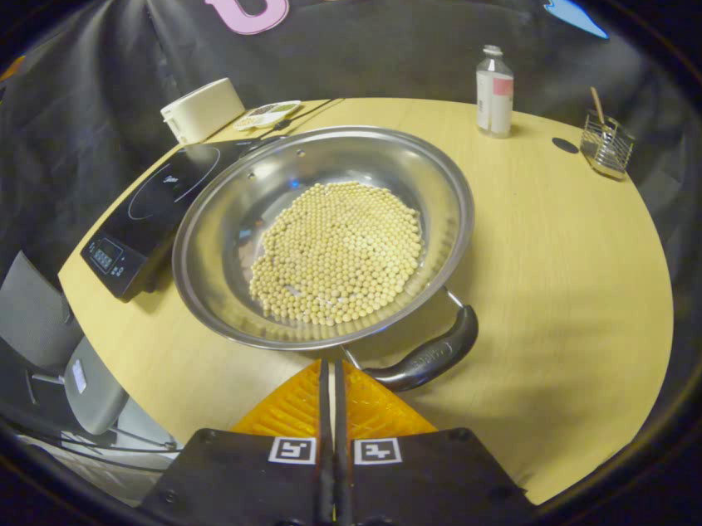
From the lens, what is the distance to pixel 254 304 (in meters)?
0.217

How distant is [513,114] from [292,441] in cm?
68.2

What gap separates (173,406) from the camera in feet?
0.568

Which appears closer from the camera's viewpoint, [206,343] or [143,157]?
[206,343]

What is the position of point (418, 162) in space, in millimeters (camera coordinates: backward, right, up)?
(-247, 70, 116)

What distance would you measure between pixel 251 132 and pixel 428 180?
0.440 m

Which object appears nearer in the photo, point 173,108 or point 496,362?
point 496,362

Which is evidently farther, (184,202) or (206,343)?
(184,202)

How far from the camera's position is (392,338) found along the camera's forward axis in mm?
203

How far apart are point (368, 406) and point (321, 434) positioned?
0.093ft

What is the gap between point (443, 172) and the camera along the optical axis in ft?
0.736

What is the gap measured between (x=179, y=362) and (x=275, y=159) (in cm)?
26.6

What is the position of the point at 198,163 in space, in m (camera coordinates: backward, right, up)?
(-0.333, -0.234, 0.174)

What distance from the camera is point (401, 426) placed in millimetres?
83

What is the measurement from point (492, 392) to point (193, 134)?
0.746m

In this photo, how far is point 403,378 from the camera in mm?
131

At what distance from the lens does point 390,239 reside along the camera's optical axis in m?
0.249

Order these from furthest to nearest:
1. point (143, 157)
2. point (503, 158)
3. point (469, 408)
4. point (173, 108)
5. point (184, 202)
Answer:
point (143, 157), point (173, 108), point (503, 158), point (184, 202), point (469, 408)

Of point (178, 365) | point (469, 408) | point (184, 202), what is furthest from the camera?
point (184, 202)

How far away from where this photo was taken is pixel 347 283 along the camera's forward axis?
0.227 metres

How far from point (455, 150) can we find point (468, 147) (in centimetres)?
2.8

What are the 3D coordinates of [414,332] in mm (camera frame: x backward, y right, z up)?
(-204, 52, -64)

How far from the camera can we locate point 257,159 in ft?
0.855
